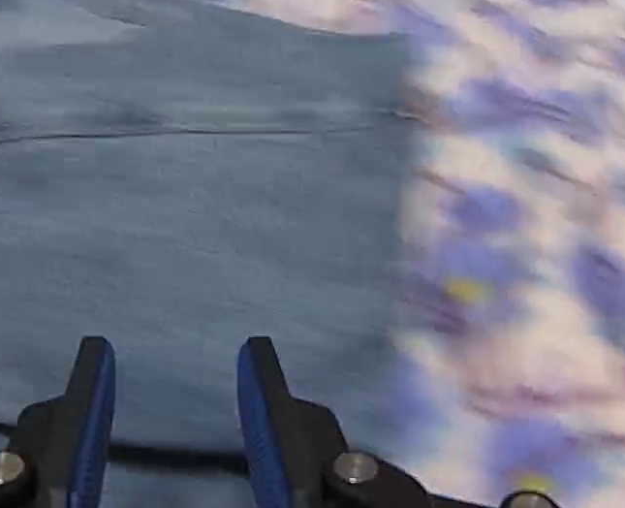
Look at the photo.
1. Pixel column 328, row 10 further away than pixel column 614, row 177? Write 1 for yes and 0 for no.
1
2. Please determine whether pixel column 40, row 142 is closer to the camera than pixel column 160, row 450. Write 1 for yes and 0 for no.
0
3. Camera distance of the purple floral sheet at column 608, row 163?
about 10.6 inches
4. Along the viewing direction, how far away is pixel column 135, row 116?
about 10.3 inches
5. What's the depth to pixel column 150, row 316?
about 8.3 inches
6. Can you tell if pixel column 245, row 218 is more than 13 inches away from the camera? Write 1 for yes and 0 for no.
0
